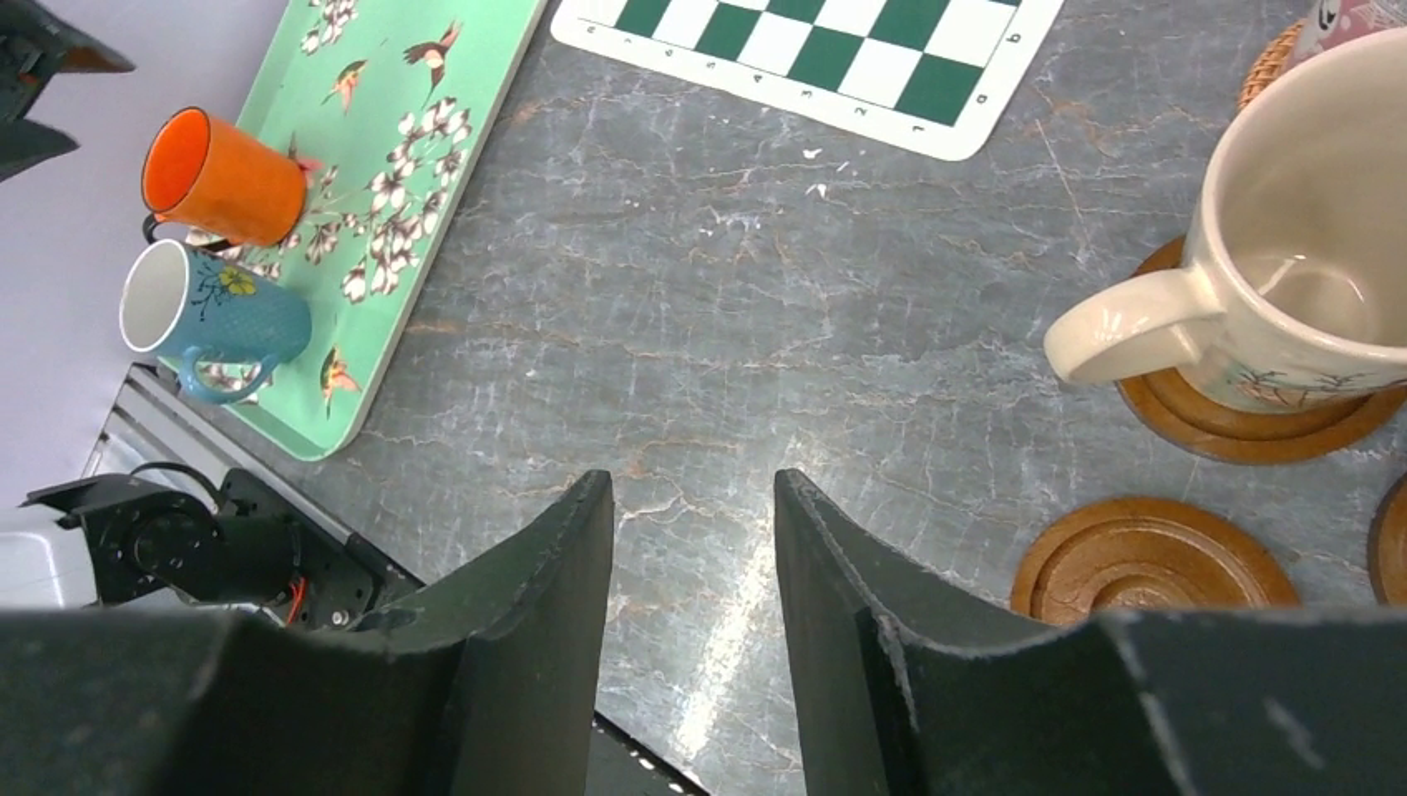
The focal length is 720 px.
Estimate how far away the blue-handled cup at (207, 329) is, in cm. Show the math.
Real size ≈ 9.2 cm
Opposite edges: (181, 384), (239, 267)
Size in the image = √((239 - 181)² + (384 - 267)²) = 131 px
Depth = focal length × real size / size in the image = 720 × 9.2 / 131 = 50.6 cm
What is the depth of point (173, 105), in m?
0.631
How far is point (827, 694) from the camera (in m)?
0.087
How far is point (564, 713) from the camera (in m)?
0.093
